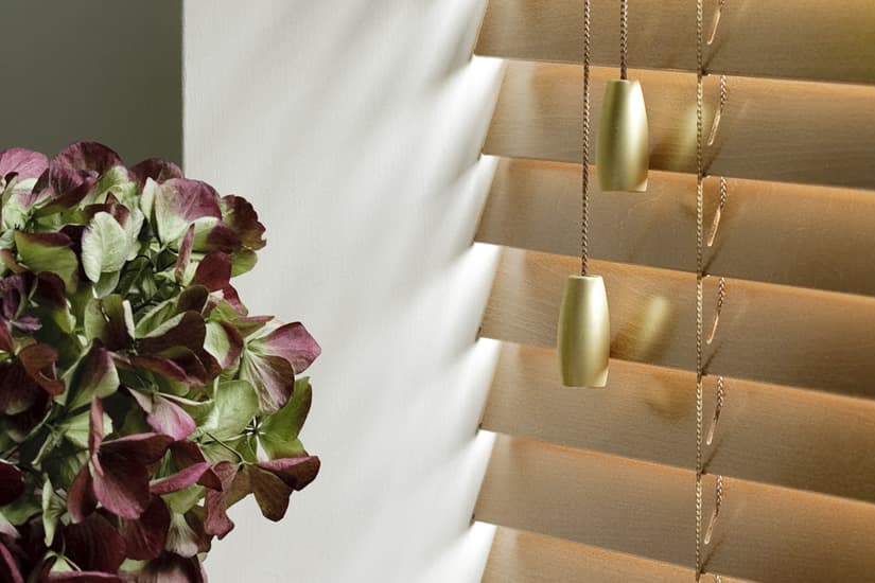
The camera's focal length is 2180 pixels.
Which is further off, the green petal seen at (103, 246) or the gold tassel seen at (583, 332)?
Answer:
The gold tassel
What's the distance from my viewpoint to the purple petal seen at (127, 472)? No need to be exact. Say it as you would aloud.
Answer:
Seventy-three centimetres
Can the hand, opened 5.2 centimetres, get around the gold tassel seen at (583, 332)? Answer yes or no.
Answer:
Yes
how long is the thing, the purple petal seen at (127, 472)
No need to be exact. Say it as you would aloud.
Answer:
Three centimetres
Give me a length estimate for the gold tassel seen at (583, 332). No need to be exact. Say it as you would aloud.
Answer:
Five centimetres
